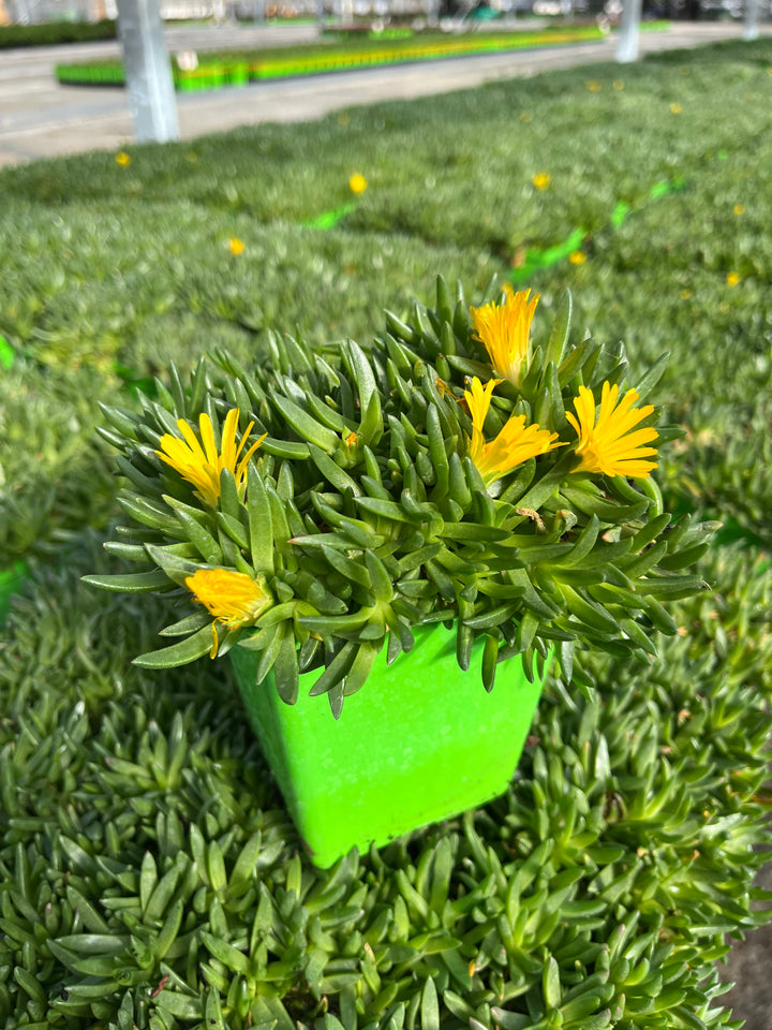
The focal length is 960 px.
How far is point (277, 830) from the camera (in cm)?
38.6
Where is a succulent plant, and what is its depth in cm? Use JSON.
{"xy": [407, 500], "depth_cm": 28.6}
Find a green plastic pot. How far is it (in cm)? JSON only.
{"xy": [391, 744], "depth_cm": 34.3}
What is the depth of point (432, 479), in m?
0.307
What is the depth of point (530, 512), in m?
0.302
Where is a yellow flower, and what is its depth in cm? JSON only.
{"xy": [208, 454], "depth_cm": 28.7}
